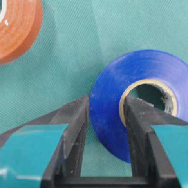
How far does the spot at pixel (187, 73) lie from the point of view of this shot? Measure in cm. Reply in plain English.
The camera sees the spot at pixel (187, 73) at a depth of 15 cm.

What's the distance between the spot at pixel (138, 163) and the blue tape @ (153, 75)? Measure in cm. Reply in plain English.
The estimated distance from the blue tape @ (153, 75) to the spot at pixel (138, 163) is 6 cm.

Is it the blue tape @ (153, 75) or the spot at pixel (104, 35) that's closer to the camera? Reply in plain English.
In the comparison between the blue tape @ (153, 75) and the spot at pixel (104, 35), the closer to the camera is the blue tape @ (153, 75).

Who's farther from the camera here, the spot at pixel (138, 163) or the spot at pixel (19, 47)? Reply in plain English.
Ranking the spot at pixel (138, 163) and the spot at pixel (19, 47) by depth, the farther comes out as the spot at pixel (19, 47).

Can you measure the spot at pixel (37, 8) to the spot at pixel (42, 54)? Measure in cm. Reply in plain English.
Going straight from the spot at pixel (37, 8) to the spot at pixel (42, 54) covers 3 cm.

